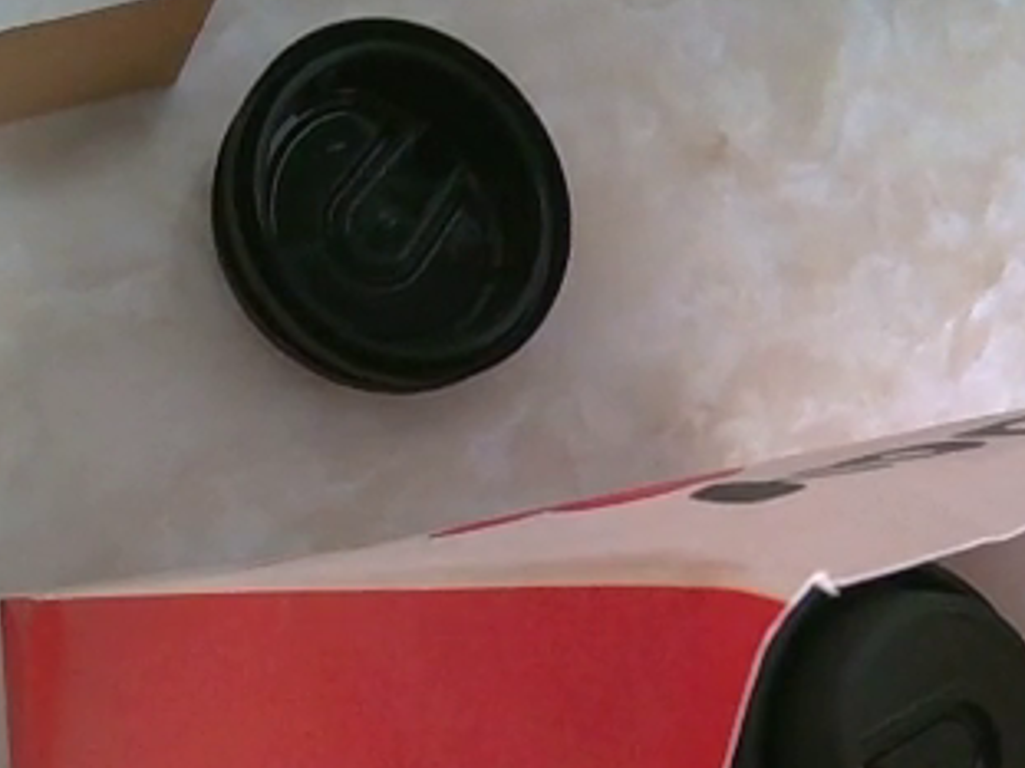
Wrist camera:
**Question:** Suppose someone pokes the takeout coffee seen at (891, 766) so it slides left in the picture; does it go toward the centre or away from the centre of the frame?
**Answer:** toward the centre

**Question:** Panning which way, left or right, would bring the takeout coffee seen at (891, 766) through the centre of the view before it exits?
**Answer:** right

